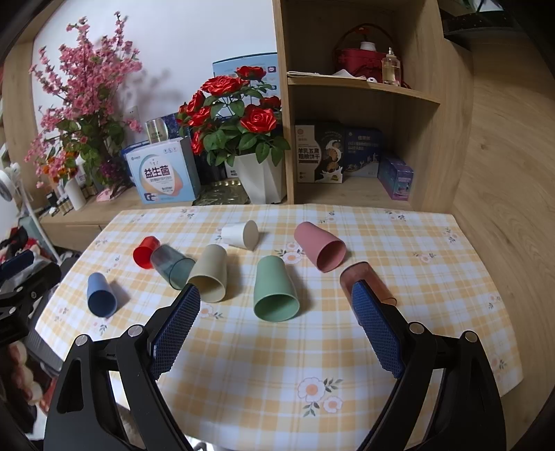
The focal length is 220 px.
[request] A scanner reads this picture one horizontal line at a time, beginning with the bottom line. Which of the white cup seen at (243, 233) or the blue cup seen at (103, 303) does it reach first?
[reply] The blue cup.
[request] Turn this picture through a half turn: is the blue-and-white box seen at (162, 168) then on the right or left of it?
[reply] Right.
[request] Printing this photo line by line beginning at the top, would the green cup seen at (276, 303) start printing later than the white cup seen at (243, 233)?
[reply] Yes.
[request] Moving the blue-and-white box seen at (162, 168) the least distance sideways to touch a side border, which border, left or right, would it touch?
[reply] Left.
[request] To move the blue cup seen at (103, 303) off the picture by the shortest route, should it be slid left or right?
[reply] Left.
